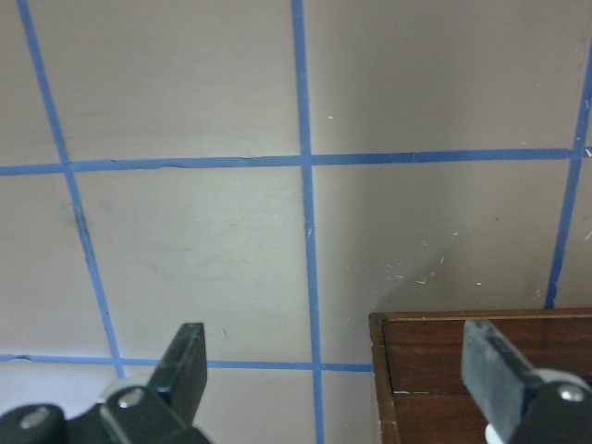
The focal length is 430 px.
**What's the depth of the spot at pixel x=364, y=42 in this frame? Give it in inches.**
about 14.2 in

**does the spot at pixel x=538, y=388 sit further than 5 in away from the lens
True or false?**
false

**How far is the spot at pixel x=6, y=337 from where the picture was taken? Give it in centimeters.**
about 51.7 cm

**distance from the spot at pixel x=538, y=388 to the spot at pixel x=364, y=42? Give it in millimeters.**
about 321 mm

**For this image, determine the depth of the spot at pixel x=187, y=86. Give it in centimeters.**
about 38.8 cm

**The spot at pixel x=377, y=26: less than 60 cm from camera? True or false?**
true

